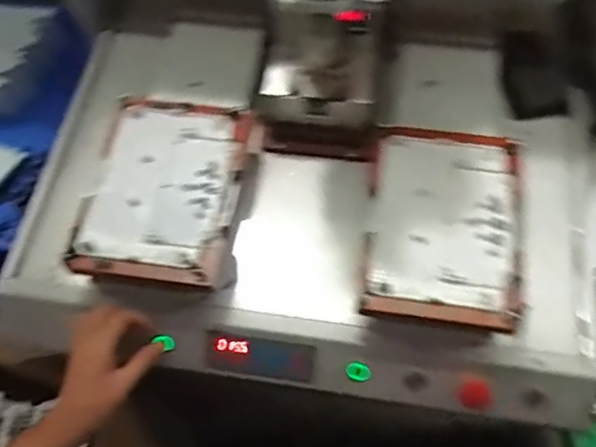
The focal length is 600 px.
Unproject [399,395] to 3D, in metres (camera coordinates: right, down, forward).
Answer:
(0.105, 0.178, 0.617)

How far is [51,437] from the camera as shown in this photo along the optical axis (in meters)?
0.545

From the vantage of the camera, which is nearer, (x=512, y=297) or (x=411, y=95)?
(x=512, y=297)

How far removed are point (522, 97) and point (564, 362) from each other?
333 millimetres

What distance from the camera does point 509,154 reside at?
0.644m

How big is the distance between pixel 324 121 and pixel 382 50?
15.2 centimetres

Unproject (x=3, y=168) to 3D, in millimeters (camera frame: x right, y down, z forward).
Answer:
(-435, -82, 881)

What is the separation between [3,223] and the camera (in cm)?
81.7

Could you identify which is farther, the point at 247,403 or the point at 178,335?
the point at 247,403

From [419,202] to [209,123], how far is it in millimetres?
248

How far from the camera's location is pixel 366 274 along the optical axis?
59.7 centimetres

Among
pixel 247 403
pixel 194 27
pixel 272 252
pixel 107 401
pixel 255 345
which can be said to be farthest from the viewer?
pixel 247 403

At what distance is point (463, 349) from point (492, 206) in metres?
0.150

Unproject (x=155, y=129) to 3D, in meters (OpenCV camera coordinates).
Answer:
(-0.160, -0.106, 0.672)

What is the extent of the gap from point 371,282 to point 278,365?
0.140m

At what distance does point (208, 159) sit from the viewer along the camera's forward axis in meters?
0.649

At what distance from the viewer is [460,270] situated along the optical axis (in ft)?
1.905

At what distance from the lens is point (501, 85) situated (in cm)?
74.5

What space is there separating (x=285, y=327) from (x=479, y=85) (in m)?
0.386

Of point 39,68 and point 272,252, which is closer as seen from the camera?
point 272,252

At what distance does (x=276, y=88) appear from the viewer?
68.6 centimetres

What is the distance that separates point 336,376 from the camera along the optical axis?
2.054ft

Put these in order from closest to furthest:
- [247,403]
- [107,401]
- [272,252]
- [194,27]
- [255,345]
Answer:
[107,401], [255,345], [272,252], [194,27], [247,403]
